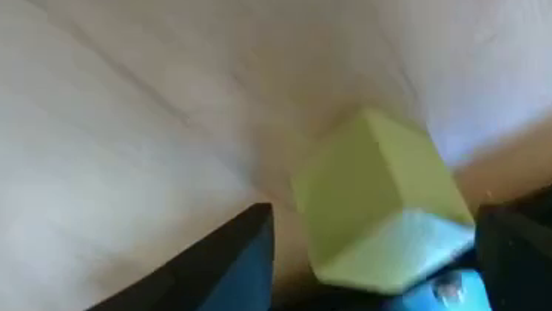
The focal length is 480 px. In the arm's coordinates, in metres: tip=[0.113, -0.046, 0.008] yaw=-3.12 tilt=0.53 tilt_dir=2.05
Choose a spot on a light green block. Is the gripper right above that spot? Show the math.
Light green block: at (379, 199)
Spot straight below the gripper: (375, 230)
Gap right in the image ~ -0.001 m
Gap up in the image ~ 0.012 m
Image right, in the arm's axes = (cos(yaw), sin(yaw)) = (cos(-3.12), sin(-3.12)) = (-1.000, -0.022)
Image up, in the arm's axes = (-sin(yaw), cos(yaw)) = (0.022, -1.000)
Move = gap right * image right + gap up * image up = -0.001 * (-1.000, -0.022) + 0.012 * (0.022, -1.000) = (0.001, -0.012) m
Target = tip + move = (0.113, -0.046) + (0.001, -0.012) = (0.114, -0.058) m
Length of the move = sqrt(0.001**2 + (-0.012)**2) = 0.012 m
Lined up (within 0.02 m)? 0.012 < 0.02, so yes
